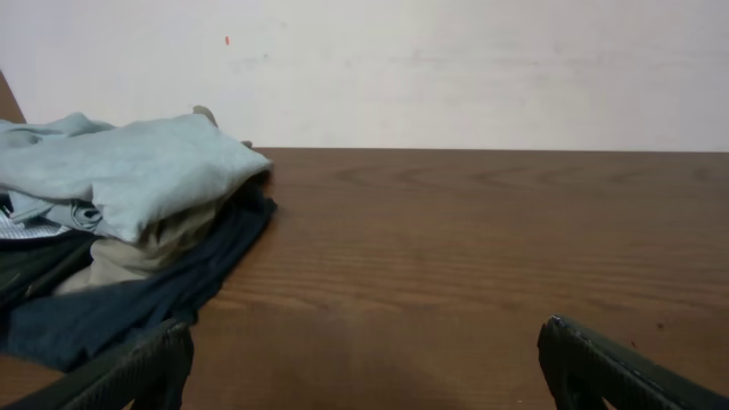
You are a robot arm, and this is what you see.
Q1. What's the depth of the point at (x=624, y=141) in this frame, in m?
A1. 0.605 m.

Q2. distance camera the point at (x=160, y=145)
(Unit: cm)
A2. Roughly 31.6 cm from the viewpoint.

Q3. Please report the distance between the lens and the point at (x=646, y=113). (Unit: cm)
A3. Estimated at 58.1 cm.

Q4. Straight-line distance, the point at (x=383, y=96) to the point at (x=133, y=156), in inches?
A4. roughly 14.7 in

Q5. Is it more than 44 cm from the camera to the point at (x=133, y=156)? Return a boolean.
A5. False

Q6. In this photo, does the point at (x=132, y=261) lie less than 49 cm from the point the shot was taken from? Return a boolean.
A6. True

